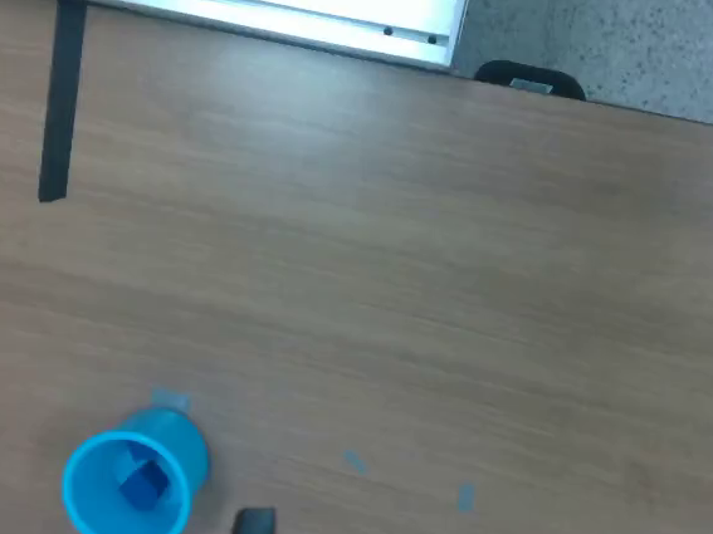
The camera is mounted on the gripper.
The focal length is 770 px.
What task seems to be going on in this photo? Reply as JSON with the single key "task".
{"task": "putting a block into a cup or taking it out"}

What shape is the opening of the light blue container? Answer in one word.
round

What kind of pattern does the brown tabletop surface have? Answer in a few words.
wood grain

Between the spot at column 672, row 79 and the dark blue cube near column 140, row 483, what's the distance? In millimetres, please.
1110

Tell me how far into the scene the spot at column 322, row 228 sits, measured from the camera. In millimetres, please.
595

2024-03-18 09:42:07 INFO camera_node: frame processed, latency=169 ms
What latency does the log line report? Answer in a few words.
169 ms

